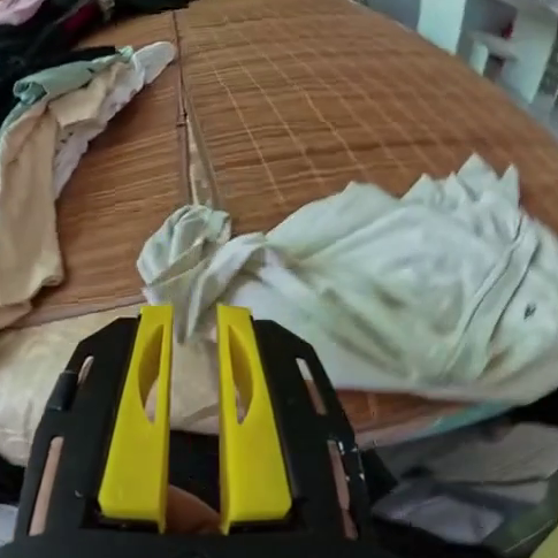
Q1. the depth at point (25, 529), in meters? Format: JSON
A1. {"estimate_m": 0.038}

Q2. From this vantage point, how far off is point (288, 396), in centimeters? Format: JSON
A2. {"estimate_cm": 8.6}

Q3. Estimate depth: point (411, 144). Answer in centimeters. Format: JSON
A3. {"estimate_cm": 50.6}

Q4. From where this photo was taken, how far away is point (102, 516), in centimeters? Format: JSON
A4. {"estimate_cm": 4.8}

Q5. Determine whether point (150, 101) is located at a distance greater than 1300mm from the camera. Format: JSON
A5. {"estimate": false}

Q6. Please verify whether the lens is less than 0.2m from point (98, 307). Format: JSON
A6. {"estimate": false}

